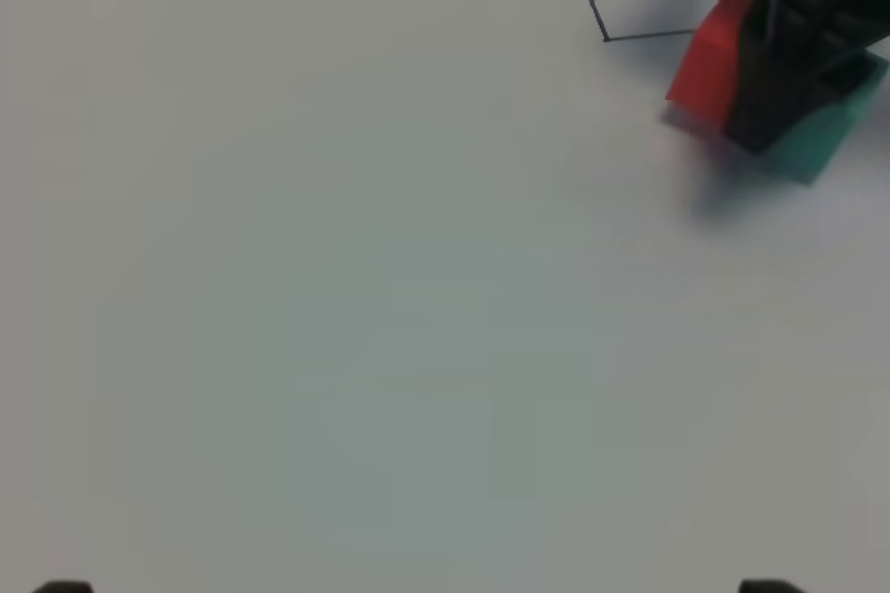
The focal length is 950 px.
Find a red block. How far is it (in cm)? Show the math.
Location: (704, 86)
Edges: (690, 45), (738, 67)
Size in the image = √((738 - 690)² + (67 - 45)²) = 53 px
Actual size ≈ 2.3 cm
Distance from the camera = focal length × actual size / size in the image = 950 × 2.3 / 53 = 41.2 cm
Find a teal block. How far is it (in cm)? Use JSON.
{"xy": [804, 152], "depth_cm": 42.0}
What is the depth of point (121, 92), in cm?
47.1
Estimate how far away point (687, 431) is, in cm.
36.2
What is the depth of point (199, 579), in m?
0.333
